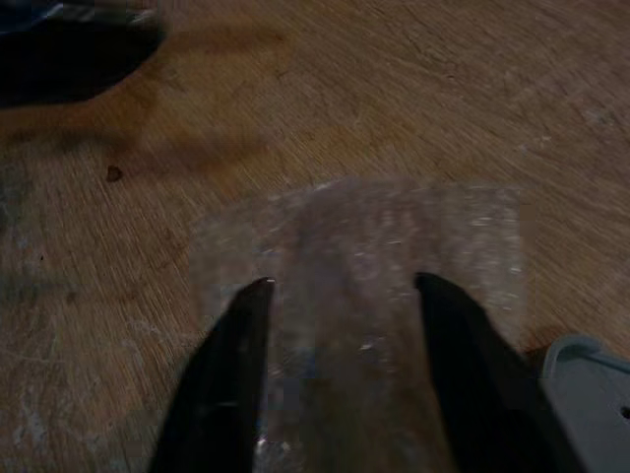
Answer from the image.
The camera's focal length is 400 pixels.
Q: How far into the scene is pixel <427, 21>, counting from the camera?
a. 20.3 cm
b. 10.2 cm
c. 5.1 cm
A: a. 20.3 cm
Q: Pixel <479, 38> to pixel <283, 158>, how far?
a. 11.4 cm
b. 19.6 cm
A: a. 11.4 cm
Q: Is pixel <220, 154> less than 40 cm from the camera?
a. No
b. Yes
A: b. Yes
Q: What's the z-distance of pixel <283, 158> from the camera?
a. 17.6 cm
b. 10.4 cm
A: a. 17.6 cm
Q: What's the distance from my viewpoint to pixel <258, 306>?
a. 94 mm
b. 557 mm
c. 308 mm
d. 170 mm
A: a. 94 mm
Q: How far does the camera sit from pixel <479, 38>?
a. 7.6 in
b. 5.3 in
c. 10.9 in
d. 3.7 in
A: a. 7.6 in
